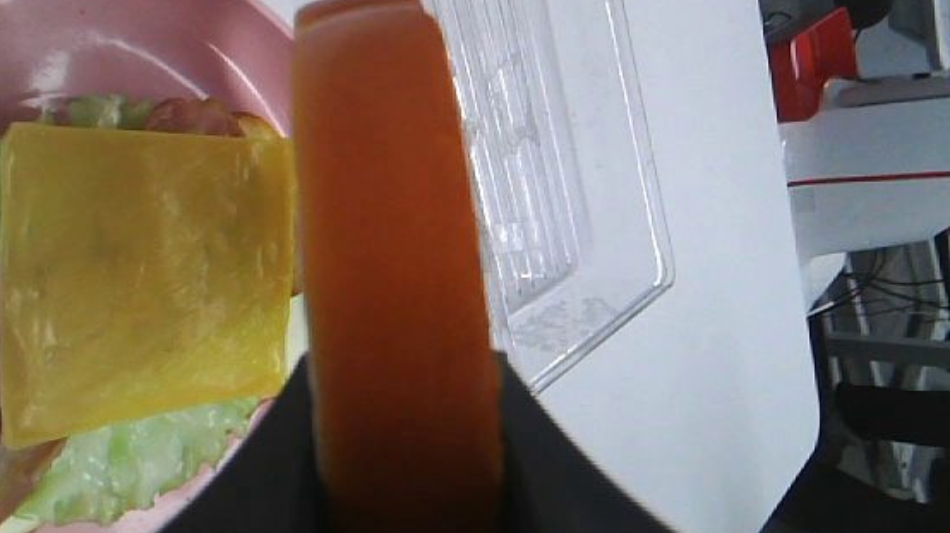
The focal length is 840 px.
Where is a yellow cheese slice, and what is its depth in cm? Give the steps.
Position in the image: (144, 251)
Endpoints: (145, 132), (145, 415)
Size in pixels = 415 − 132 = 283 px
Actual size ≈ 7.9 cm
Distance from the camera = focal length × actual size ÷ size in pixels = 840 × 7.9 ÷ 283 = 23.4 cm
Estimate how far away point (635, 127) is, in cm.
41.0
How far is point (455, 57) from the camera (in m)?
0.39
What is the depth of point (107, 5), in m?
0.26
